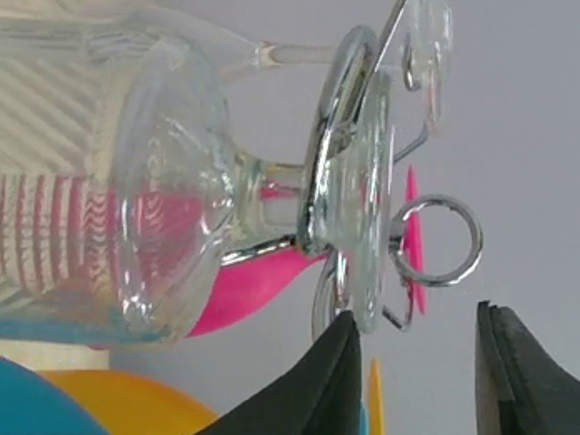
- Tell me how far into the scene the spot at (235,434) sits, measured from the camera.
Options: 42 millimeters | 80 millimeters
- 80 millimeters
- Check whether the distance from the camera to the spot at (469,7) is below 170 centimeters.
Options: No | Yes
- Yes
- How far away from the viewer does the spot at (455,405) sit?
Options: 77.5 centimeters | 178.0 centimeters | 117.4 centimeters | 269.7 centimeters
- 77.5 centimeters
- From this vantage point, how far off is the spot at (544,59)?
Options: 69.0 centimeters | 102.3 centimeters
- 69.0 centimeters
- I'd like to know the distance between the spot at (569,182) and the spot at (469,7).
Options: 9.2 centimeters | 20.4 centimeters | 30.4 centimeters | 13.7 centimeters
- 20.4 centimeters
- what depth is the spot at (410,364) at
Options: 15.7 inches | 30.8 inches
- 30.8 inches
